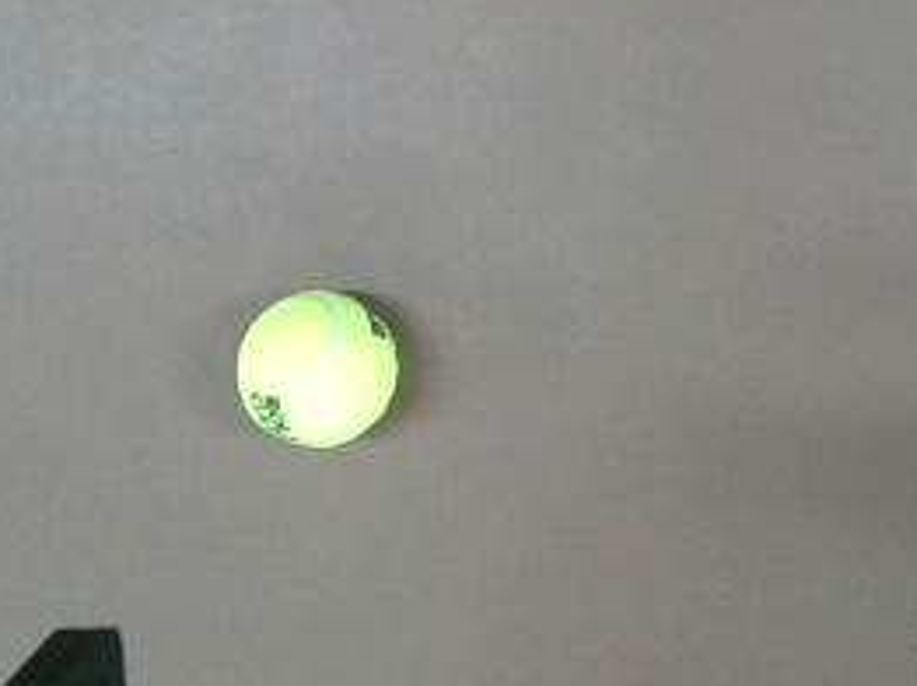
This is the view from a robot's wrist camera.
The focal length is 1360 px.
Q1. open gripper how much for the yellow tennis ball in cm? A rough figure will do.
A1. To grasp the yellow tennis ball, the gripper must open about 7 cm.

